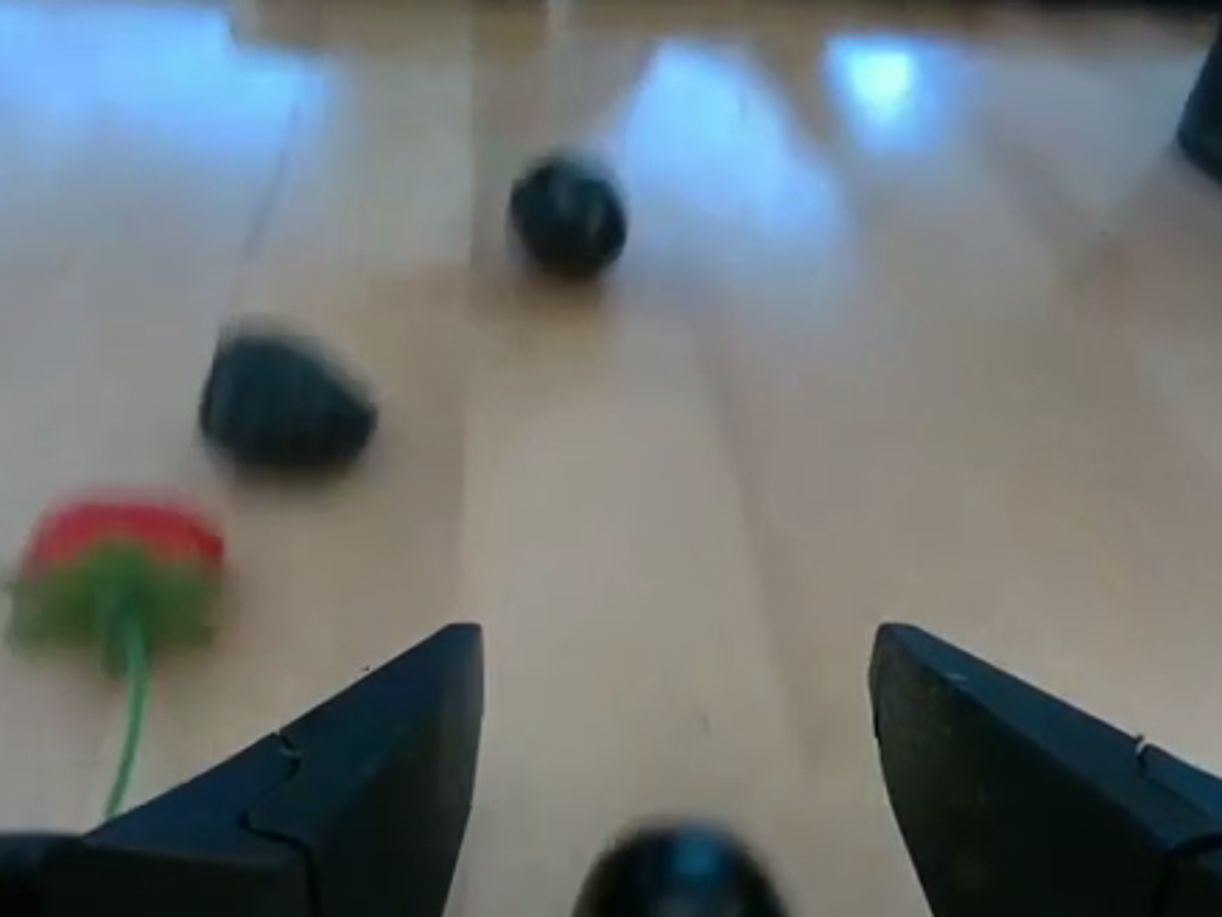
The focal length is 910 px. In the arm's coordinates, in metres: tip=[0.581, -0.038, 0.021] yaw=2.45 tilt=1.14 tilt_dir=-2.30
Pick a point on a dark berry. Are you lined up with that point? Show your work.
Dark berry: at (678, 915)
Where the gripper would land, going straight down: (661, 769)
Gap right in the image ≈ -0.001 m
Gap up in the image ≈ -0.027 m
Image right, in the arm's axes = (cos(yaw), sin(yaw)) = (cos(2.45), sin(2.45)) = (-0.770, 0.638)
Image up, in the arm's axes = (-sin(yaw), cos(yaw)) = (-0.638, -0.770)
Move = gap right × image right + gap up × image up = -0.001 × (-0.770, 0.638) + (-0.027) × (-0.638, -0.770) = (0.018, 0.020) m
Goal = tip + move = (0.581, -0.038) + (0.018, 0.020) = (0.599, -0.018) m
Distance to move = √(0.018² + 0.020²) = 0.027 m
Lined up (within 0.02 m)? 0.027 ≥ 0.02, so no
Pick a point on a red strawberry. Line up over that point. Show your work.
Red strawberry: at (113, 563)
Where the gripper would land, going straight down: (661, 769)
Gap right in the image ≈ -0.075 m
Gap up in the image ≈ 0.017 m
Image right, in the arm's axes = (cos(yaw), sin(yaw)) = (cos(2.45), sin(2.45)) = (-0.770, 0.638)
Image up, in the arm's axes = (-sin(yaw), cos(yaw)) = (-0.638, -0.770)
Move = gap right × image right + gap up × image up = -0.075 × (-0.770, 0.638) + 0.017 × (-0.638, -0.770) = (0.047, -0.061) m
Goal = tip + move = (0.581, -0.038) + (0.047, -0.061) = (0.628, -0.099) m
Distance to move = √(0.047² + (-0.061)²) = 0.077 m
Lined up before moving (within 0.02 m)? 0.077 ≥ 0.02, so no
